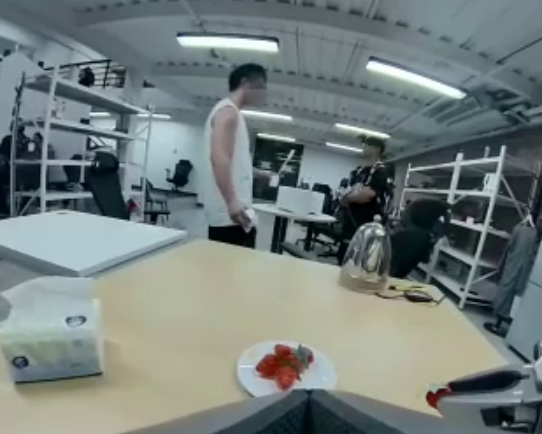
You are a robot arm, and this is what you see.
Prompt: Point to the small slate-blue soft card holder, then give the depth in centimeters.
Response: Not in view

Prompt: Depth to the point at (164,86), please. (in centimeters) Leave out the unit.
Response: 467.1

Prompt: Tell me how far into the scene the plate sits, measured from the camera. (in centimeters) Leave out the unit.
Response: 35.0

